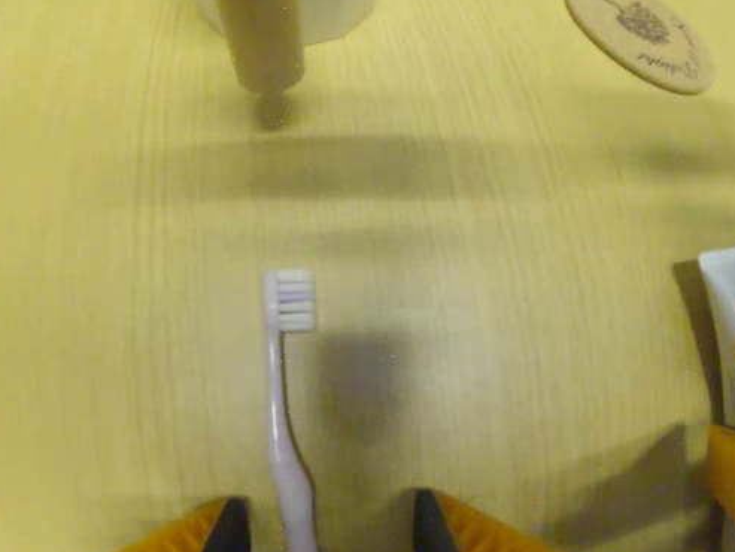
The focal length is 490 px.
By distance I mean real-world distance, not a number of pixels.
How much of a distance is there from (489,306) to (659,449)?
0.097 m

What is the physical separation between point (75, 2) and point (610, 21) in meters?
0.287

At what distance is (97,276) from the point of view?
14.4 centimetres

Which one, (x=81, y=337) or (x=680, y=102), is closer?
(x=81, y=337)

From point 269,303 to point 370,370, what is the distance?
0.131 ft

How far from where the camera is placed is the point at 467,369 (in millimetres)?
149

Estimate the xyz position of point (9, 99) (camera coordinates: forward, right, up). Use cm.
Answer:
(16.1, -16.2, 9.7)

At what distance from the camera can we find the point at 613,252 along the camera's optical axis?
0.546 feet

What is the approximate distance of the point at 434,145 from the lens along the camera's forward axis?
0.557 ft

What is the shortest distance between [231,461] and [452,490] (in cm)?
7.2

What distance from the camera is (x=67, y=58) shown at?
0.548 feet

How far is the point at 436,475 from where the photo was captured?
5.50 inches

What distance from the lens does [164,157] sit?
6.17 inches

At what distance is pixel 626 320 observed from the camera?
15.9 centimetres

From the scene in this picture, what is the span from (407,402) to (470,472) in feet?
0.114

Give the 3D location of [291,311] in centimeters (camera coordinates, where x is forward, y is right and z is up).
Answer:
(14.8, -2.4, -1.2)

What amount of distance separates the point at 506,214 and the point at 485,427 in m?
0.084

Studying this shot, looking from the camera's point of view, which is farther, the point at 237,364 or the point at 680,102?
the point at 680,102

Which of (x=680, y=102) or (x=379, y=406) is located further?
(x=680, y=102)

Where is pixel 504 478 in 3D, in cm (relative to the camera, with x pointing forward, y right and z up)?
(14.2, 4.7, -7.5)

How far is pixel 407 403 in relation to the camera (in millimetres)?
144
